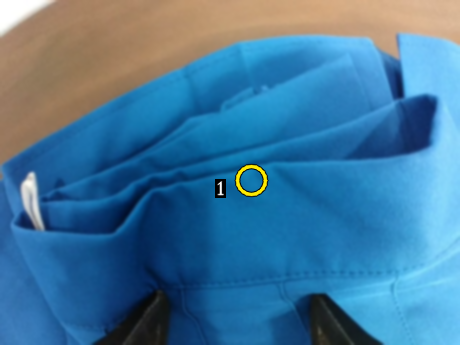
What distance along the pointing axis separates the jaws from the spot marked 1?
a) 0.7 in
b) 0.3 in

a

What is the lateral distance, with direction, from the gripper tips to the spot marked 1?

Right 0.2 in

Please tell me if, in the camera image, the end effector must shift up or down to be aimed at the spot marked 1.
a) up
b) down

a

